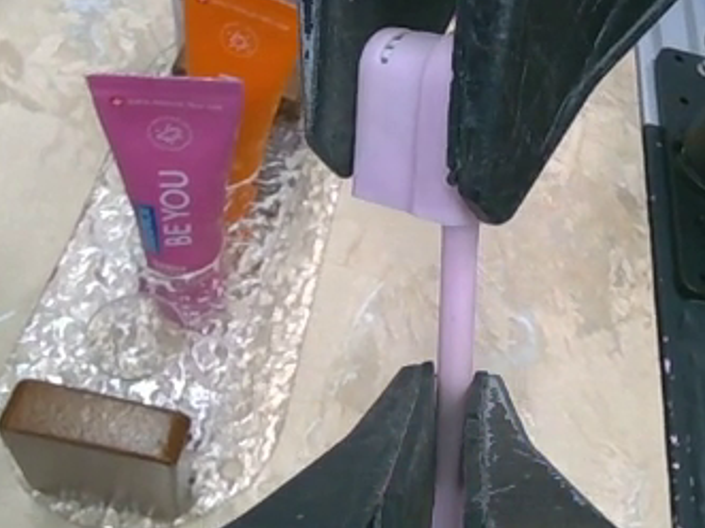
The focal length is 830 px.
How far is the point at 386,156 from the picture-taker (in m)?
0.12

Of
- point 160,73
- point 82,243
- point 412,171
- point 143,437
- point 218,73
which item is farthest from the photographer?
point 160,73

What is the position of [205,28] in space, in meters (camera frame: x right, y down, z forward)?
(-0.052, -0.086, 0.313)

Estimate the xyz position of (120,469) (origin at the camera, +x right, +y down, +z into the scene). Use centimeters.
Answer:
(-8.0, 7.2, 31.0)

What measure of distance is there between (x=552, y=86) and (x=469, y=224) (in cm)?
2.4

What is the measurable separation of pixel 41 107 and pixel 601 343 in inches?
12.63

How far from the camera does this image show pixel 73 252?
16.53 inches

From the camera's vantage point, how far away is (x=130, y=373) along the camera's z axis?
0.39m

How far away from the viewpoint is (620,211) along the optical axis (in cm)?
48.9

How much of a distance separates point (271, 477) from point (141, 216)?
0.13 m

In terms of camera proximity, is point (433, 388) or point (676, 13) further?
point (676, 13)

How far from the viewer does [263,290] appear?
423 mm

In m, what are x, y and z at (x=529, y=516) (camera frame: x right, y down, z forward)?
(0.018, 0.025, 0.082)

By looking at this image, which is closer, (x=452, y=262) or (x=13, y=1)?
(x=452, y=262)

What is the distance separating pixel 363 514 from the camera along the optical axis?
0.280 ft

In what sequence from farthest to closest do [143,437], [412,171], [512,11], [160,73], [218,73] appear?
[160,73], [218,73], [143,437], [412,171], [512,11]

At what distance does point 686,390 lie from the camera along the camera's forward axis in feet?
1.40

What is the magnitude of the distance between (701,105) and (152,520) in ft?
1.37

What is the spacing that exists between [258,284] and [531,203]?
167 mm

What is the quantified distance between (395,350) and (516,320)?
0.229 ft

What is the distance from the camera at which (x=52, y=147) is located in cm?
45.0

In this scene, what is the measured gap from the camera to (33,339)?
1.295 ft

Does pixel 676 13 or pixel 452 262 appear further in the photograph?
pixel 676 13
